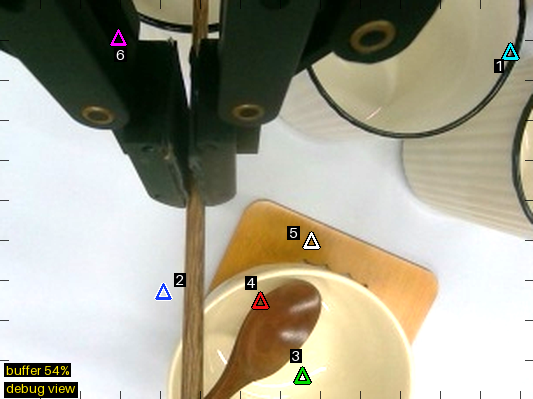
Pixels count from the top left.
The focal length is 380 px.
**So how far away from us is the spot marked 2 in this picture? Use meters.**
The distance between the lens and the spot marked 2 is 0.238 metres.

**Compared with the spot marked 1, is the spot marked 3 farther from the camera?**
yes

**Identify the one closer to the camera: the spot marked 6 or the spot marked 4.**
From the camera's viewpoint, the closer of the spot marked 6 and the spot marked 4 is the spot marked 6.

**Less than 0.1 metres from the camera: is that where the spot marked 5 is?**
no

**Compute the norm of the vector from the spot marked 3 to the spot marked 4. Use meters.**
The spot marked 4 lies at a distance from the spot marked 3 of about 0.063 metres.

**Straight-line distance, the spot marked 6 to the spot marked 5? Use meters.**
distance from the spot marked 6 to the spot marked 5 is roughly 0.193 metres

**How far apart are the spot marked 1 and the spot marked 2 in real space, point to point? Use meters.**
Between the spot marked 1 and the spot marked 2, the distance is 0.213 metres.

